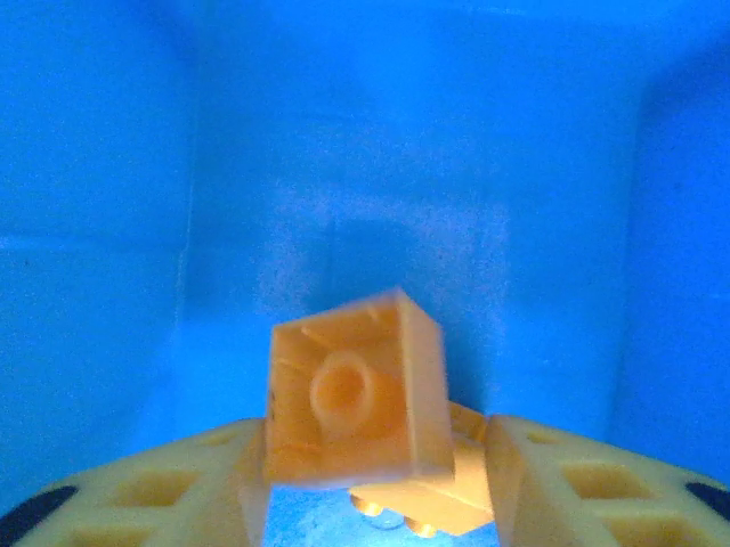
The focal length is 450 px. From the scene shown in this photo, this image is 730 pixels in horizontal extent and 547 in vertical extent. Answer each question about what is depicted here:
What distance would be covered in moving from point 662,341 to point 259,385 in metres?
0.11

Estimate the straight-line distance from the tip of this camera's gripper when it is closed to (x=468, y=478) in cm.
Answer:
2.3

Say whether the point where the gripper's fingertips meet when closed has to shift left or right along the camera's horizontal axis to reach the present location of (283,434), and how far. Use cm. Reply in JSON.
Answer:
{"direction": "left", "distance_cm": 1.8}

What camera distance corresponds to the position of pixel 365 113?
4.92 inches

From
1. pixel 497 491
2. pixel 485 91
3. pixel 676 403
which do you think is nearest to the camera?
pixel 497 491

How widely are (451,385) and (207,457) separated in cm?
7.5

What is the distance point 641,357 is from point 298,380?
0.09 meters

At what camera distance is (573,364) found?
129 millimetres

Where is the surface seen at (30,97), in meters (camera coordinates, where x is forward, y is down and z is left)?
(0.066, -0.027, 0.051)

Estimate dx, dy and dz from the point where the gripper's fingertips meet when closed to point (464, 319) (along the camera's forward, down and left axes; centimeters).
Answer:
(3.5, -2.2, -2.6)

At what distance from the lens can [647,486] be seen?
0.205 ft

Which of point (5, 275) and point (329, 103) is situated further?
point (329, 103)

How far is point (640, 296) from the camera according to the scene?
122 millimetres

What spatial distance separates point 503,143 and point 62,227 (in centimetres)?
10.8

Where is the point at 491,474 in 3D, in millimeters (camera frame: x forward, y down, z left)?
(89, 40, -24)

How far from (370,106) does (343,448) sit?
0.09 metres

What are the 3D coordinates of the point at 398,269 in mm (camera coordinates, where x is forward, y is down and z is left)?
(127, -1, -8)

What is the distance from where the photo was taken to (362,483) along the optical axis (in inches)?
3.13

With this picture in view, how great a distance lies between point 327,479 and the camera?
0.08 meters

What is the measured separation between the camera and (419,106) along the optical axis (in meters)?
0.12

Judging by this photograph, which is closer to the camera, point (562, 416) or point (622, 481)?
point (622, 481)

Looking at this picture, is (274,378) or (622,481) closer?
(622,481)

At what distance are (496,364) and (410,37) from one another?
9.5 cm

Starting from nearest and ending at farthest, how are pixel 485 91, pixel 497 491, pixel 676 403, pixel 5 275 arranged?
pixel 5 275
pixel 497 491
pixel 676 403
pixel 485 91

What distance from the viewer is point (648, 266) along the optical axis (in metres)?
0.12

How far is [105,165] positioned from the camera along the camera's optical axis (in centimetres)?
8.5

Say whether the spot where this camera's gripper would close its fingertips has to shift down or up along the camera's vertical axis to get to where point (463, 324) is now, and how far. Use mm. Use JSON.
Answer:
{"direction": "up", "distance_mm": 21}
